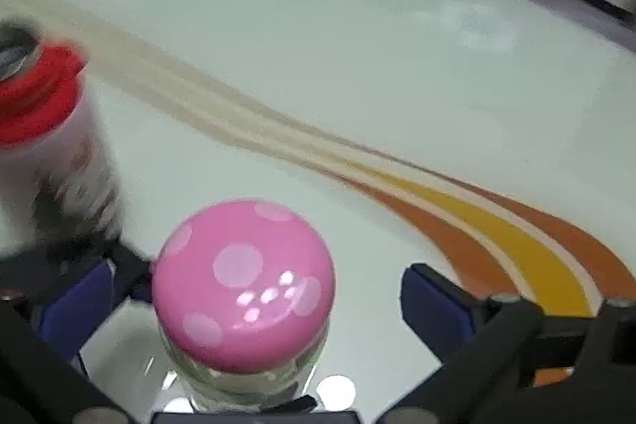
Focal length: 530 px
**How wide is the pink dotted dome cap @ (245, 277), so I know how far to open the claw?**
Approx. 6.1 cm

